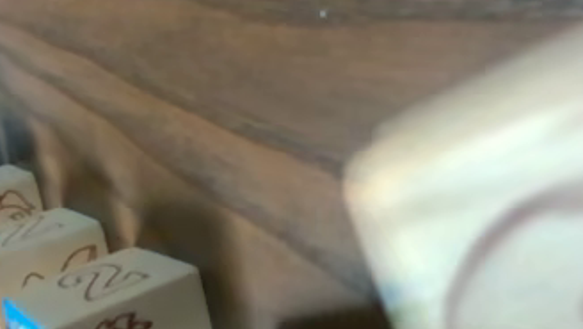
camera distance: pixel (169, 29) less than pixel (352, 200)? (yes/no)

No.

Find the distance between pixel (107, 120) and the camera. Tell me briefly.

Roughly 0.121 m.

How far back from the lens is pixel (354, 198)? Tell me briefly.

Looks like 0.072 m.

